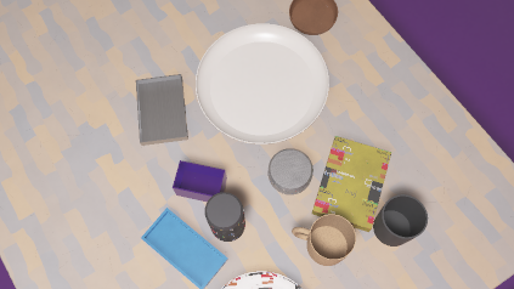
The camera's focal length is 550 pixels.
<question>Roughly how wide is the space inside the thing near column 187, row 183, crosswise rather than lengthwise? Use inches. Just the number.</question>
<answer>2</answer>
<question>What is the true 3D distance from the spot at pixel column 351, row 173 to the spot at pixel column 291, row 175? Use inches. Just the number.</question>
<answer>5</answer>
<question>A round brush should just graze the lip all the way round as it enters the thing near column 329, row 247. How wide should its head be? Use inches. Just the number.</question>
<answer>3</answer>
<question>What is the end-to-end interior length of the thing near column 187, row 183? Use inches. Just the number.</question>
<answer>3</answer>
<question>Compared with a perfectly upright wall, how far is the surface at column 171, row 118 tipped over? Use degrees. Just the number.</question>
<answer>90</answer>
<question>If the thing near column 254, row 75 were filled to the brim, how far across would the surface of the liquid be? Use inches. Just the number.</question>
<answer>10</answer>
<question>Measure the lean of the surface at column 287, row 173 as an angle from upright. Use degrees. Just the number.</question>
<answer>90</answer>
